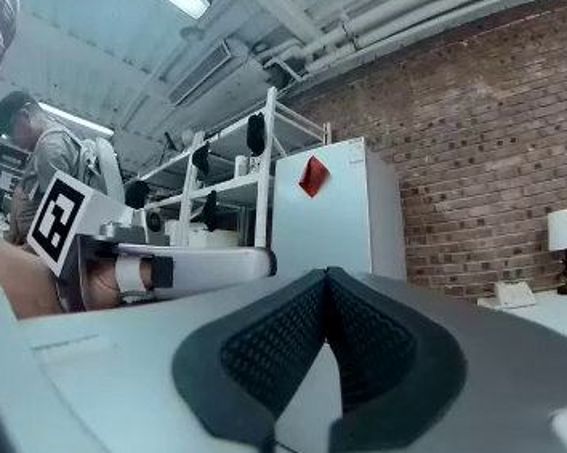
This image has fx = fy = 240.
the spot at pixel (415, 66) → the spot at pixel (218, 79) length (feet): 6.1
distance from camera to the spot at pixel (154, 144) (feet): 14.5
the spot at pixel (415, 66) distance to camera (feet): 4.3
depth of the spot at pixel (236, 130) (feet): 5.2
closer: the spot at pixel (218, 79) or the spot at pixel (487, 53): spot at pixel (487, 53)
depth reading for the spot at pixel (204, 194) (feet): 5.6
